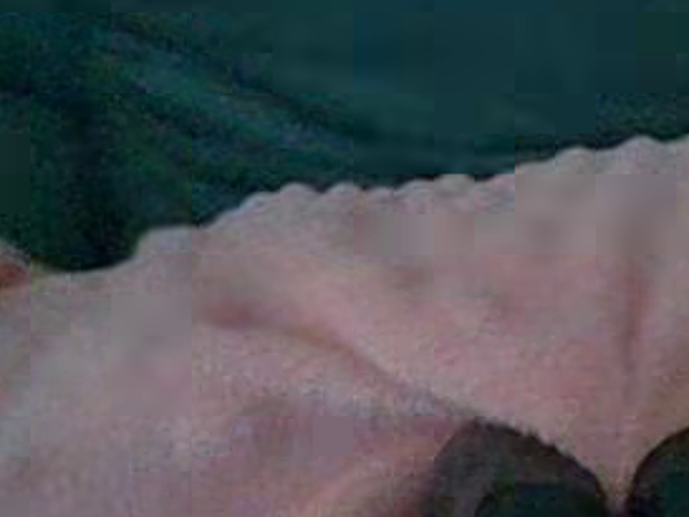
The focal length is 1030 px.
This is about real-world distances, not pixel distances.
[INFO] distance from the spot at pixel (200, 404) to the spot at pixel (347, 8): 48.9 centimetres
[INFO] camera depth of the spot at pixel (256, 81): 60.6 centimetres
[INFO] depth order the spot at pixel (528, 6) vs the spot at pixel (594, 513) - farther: The spot at pixel (528, 6)
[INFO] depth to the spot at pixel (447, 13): 56.2 centimetres
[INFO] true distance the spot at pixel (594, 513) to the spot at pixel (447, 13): 51.3 centimetres
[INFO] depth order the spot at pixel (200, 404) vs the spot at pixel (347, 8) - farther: The spot at pixel (347, 8)
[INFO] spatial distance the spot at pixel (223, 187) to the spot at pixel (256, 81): 6.7 centimetres
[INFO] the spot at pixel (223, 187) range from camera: 63.0 centimetres
